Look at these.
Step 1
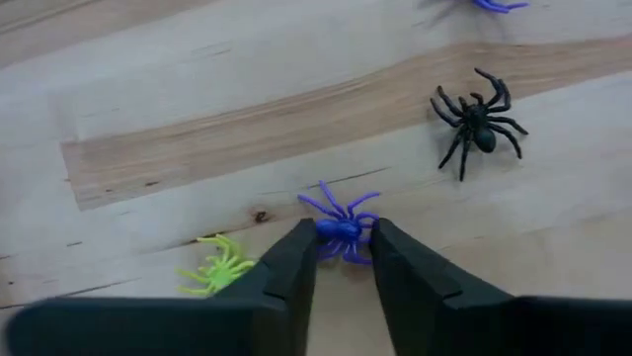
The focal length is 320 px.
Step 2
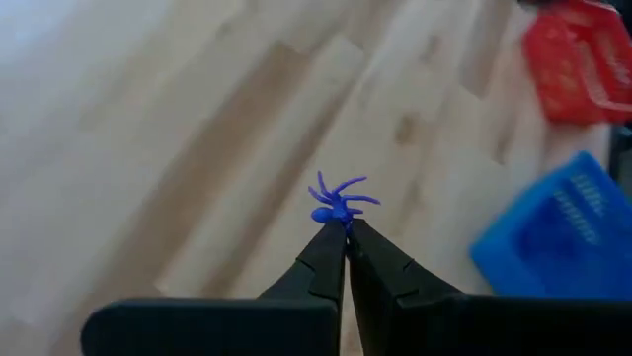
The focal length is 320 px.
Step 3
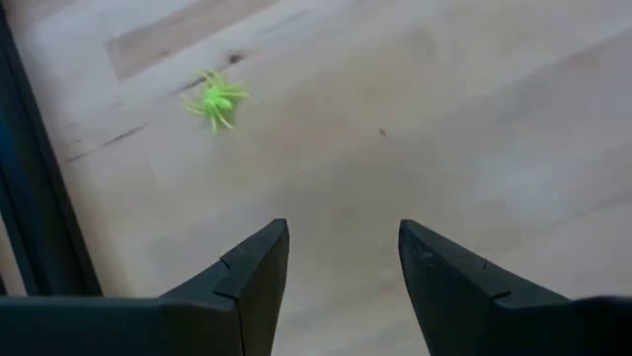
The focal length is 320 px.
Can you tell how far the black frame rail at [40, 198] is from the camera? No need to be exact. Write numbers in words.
Seventeen centimetres.
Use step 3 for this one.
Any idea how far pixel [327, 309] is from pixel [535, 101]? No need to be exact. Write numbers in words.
Fourteen centimetres.
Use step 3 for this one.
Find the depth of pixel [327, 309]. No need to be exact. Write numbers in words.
Fifteen centimetres.
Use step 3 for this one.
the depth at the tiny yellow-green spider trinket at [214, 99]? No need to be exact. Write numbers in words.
Sixteen centimetres.
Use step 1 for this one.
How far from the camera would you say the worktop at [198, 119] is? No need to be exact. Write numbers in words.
Eleven centimetres.
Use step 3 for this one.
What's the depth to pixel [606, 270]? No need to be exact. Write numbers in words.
Fourteen centimetres.
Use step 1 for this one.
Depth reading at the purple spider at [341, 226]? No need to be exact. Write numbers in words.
Ten centimetres.
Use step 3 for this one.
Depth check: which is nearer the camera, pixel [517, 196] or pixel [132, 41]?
Pixel [517, 196].
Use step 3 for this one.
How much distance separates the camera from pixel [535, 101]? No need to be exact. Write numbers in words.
Fifteen centimetres.
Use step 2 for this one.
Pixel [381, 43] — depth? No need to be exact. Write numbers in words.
Thirty-four centimetres.
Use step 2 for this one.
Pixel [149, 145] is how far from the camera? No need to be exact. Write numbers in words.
Twenty-three centimetres.
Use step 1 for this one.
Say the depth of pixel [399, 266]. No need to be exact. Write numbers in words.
Eight centimetres.
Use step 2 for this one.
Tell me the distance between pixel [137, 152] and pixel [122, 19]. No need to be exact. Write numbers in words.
Twelve centimetres.
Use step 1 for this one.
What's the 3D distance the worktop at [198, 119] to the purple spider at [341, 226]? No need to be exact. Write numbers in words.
Six centimetres.
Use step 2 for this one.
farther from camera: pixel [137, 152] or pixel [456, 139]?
Pixel [456, 139].
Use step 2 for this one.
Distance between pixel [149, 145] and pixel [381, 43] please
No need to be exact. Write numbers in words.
Twenty-five centimetres.
